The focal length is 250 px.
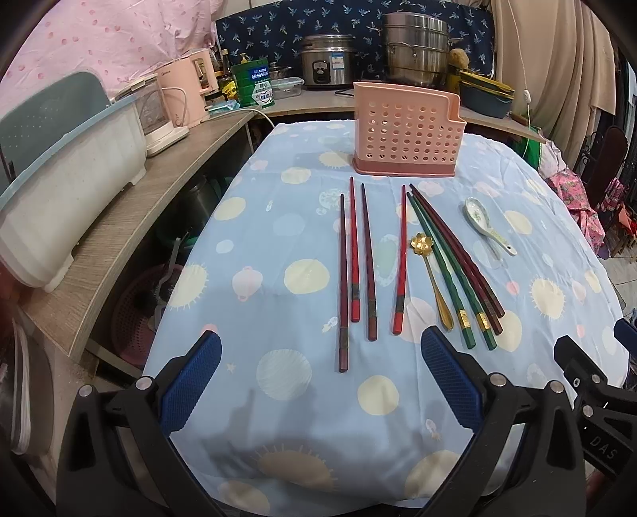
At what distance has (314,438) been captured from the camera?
0.150 meters

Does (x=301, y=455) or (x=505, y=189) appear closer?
(x=301, y=455)

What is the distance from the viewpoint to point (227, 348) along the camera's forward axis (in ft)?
0.674

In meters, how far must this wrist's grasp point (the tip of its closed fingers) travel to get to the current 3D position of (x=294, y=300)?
0.109

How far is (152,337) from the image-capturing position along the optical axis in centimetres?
50.7

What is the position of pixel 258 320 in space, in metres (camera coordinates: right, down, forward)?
(-0.058, 0.060, 0.224)

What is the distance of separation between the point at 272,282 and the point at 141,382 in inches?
7.56

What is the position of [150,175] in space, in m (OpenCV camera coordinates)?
(-0.344, -0.167, 0.391)

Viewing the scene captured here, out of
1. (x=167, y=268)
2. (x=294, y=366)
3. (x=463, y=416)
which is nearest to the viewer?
(x=463, y=416)

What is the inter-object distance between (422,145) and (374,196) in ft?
0.402

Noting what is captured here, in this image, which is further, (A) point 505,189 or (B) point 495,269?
(A) point 505,189

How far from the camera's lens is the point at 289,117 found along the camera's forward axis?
2.245ft

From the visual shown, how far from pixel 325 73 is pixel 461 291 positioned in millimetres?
955

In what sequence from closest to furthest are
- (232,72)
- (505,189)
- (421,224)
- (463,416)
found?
1. (463,416)
2. (421,224)
3. (505,189)
4. (232,72)

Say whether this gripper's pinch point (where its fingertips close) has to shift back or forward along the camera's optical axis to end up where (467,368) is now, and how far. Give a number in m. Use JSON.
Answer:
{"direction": "back", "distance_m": 0.060}

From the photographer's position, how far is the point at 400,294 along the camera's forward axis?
22.7 cm

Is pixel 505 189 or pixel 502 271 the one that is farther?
pixel 505 189

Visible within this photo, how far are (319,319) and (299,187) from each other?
8.53 inches

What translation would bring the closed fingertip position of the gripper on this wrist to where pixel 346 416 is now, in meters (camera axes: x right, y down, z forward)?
(0.021, 0.089, 0.031)

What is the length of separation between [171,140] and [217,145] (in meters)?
0.175

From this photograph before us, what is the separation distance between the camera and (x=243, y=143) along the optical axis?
0.723 m

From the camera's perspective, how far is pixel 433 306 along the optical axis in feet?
0.720

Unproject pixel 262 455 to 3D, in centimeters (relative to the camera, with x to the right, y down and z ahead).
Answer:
(-4.4, 15.3, 14.0)

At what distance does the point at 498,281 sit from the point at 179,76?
861 millimetres

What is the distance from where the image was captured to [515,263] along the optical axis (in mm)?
239

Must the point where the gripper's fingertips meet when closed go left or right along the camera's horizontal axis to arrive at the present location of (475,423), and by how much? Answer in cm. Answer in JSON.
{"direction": "right", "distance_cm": 5.1}

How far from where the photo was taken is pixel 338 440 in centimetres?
14.8
